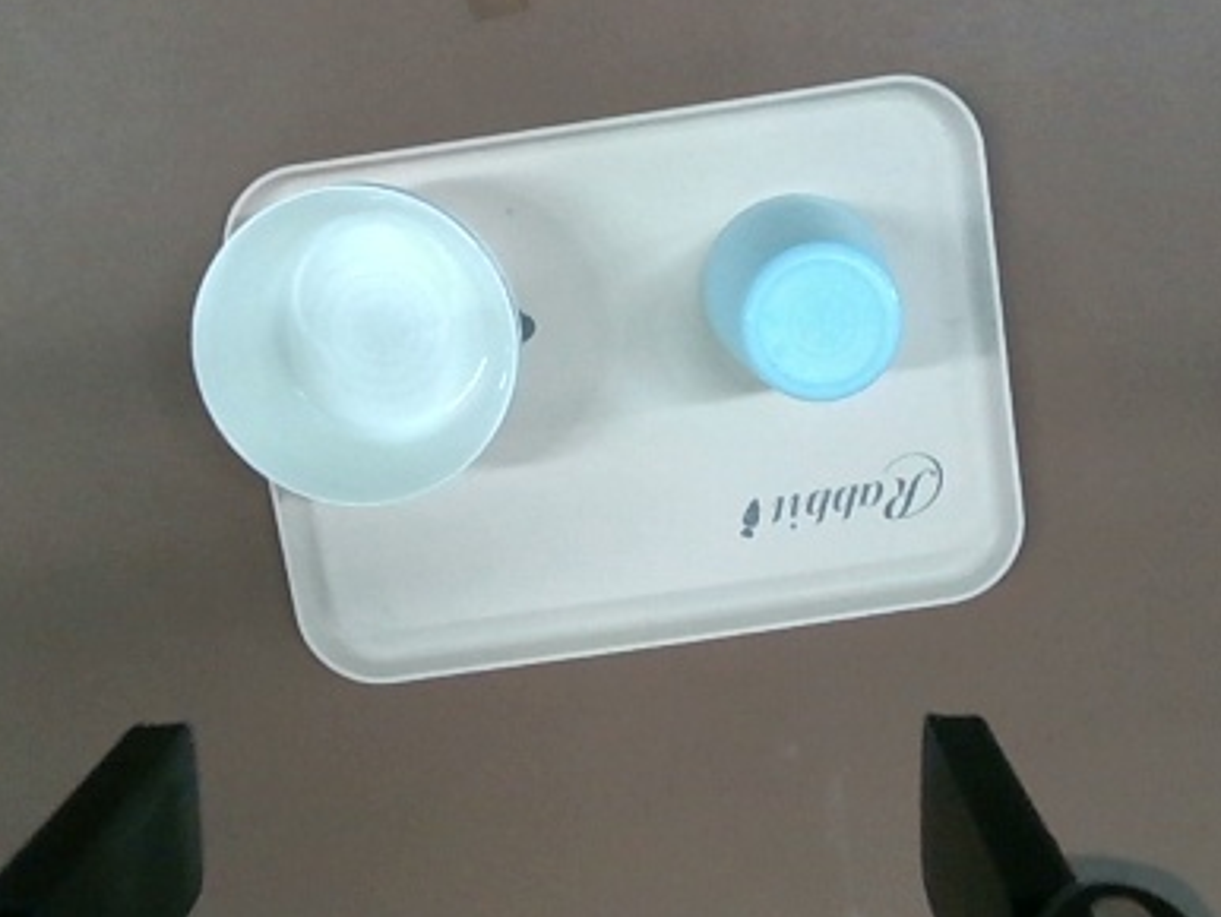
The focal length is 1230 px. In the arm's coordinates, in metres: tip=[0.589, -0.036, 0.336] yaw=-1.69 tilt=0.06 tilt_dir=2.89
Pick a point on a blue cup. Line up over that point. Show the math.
Blue cup: pixel (798, 279)
Where the gripper would land: (624, 305)
Gap right in the picture ≈ 0.062 m
Gap up in the picture ≈ 0.022 m
Picture right, in the arm's axes = (cos(yaw), sin(yaw)) = (cos(-1.69), sin(-1.69)) = (-0.119, -0.993)
Picture up, in the arm's axes = (-sin(yaw), cos(yaw)) = (0.993, -0.119)
Move = gap right × picture right + gap up × picture up = 0.062 × (-0.119, -0.993) + 0.022 × (0.993, -0.119) = (0.014, -0.064) m
Target = tip + move = (0.589, -0.036) + (0.014, -0.064) = (0.603, -0.100) m
Distance to move = √(0.014² + (-0.064)²) = 0.066 m
Lined up to begin with (within 0.02 m)? 0.066 ≥ 0.02, so no
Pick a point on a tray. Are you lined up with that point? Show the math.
Tray: pixel (656, 501)
Where the gripper would land: (624, 305)
Gap right in the picture ≈ 0.011 m
Gap up in the picture ≈ -0.083 m
Picture right, in the arm's axes = (cos(yaw), sin(yaw)) = (cos(-1.69), sin(-1.69)) = (-0.119, -0.993)
Picture up, in the arm's axes = (-sin(yaw), cos(yaw)) = (0.993, -0.119)
Move = gap right × picture right + gap up × picture up = 0.011 × (-0.119, -0.993) + (-0.083) × (0.993, -0.119) = (-0.084, -0.001) m
Target = tip + move = (0.589, -0.036) + (-0.084, -0.001) = (0.505, -0.037) m
Distance to move = √((-0.084)² + (-0.001)²) = 0.084 m
Lined up (within 0.02 m)? 0.084 ≥ 0.02, so no
